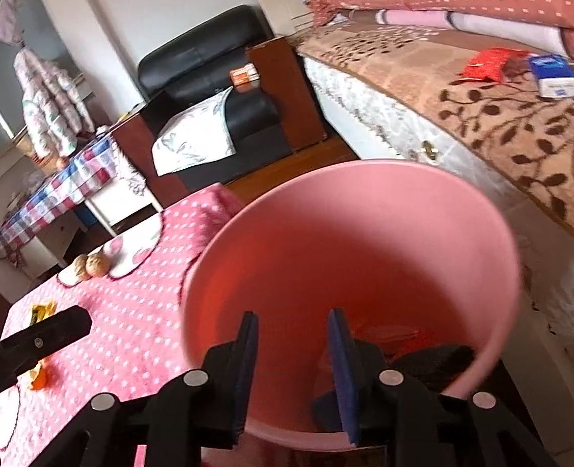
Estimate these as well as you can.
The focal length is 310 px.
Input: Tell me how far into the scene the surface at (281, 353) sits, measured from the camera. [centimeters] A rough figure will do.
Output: 29
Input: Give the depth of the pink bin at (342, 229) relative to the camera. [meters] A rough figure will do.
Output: 0.29
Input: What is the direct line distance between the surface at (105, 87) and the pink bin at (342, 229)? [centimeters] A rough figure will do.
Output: 206
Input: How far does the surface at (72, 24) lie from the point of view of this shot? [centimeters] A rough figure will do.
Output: 131
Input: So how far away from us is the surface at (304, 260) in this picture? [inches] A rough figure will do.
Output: 12
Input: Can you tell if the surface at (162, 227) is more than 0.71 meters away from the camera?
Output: no
